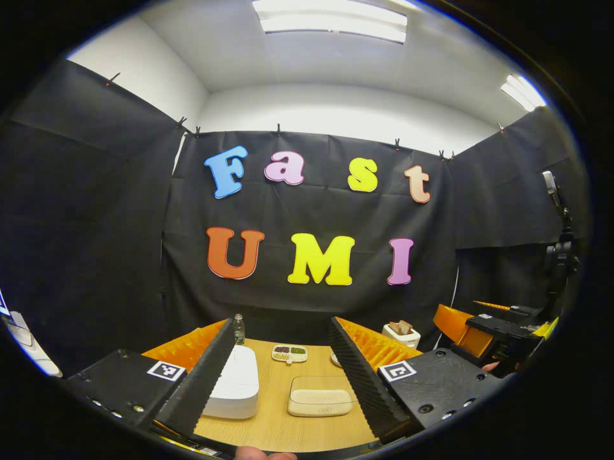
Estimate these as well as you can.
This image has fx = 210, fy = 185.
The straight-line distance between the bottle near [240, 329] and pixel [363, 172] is 110 cm.
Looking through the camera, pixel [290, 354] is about 71 cm away.
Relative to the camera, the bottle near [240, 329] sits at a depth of 69 cm.
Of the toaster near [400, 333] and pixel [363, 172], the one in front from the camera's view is the toaster near [400, 333].
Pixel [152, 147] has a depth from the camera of 78 cm.
